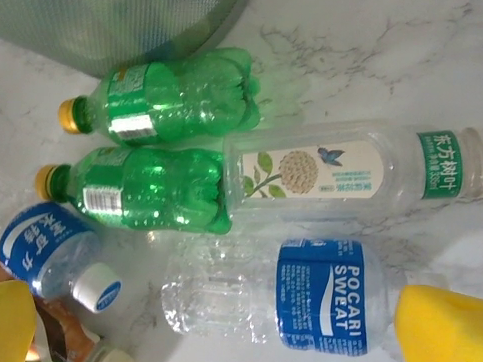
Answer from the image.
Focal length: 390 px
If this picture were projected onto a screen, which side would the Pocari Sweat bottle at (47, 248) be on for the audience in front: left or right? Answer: left
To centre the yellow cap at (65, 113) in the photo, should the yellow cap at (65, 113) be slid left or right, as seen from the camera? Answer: right
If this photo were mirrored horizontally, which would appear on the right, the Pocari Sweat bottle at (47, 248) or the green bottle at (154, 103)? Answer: the Pocari Sweat bottle
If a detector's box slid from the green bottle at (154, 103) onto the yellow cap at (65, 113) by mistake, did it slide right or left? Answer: left
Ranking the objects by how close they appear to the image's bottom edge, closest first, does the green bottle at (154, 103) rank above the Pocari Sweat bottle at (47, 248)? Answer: no
